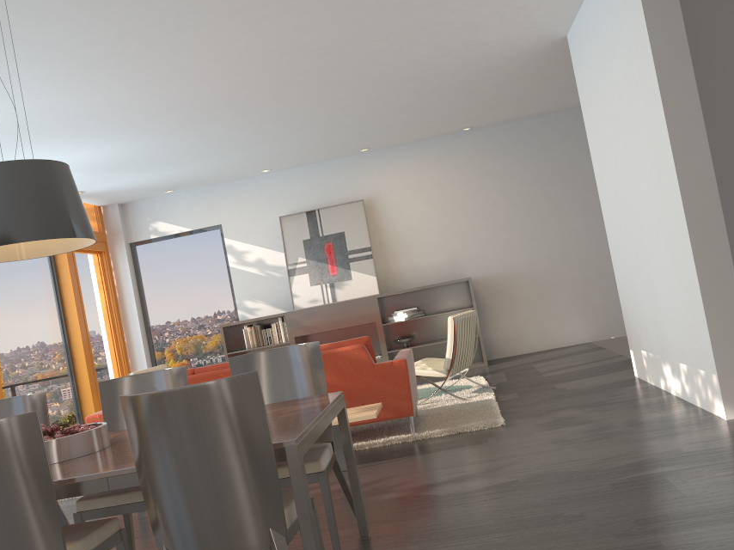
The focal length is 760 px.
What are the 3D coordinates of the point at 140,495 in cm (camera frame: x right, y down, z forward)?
(-101, 99, 340)

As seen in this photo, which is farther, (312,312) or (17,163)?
(312,312)

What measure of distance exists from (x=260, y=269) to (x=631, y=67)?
663 centimetres

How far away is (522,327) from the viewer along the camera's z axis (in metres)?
10.4

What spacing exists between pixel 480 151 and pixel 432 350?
9.18 ft

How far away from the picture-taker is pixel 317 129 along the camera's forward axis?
8.72 metres

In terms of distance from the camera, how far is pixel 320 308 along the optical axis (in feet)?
32.8

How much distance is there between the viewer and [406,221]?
10.6 m

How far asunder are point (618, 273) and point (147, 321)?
691 cm

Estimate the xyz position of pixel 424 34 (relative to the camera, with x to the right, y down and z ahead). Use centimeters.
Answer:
(46, -195, 619)

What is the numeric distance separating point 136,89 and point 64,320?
14.5 feet

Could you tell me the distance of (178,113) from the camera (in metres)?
7.04

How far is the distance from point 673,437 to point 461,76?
442 cm

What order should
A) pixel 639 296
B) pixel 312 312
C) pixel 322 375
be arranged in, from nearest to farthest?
1. pixel 322 375
2. pixel 639 296
3. pixel 312 312

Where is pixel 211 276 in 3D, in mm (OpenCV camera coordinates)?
(-2234, 19, 10946)

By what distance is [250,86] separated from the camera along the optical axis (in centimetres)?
666

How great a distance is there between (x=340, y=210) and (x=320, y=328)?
171 centimetres

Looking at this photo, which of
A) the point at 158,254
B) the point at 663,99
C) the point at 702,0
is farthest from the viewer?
the point at 158,254

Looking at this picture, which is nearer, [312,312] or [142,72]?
[142,72]

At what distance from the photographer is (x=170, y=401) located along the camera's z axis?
2344mm

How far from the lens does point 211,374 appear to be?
19.3 ft

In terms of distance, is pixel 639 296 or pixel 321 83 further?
pixel 321 83

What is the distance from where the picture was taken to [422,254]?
10563mm
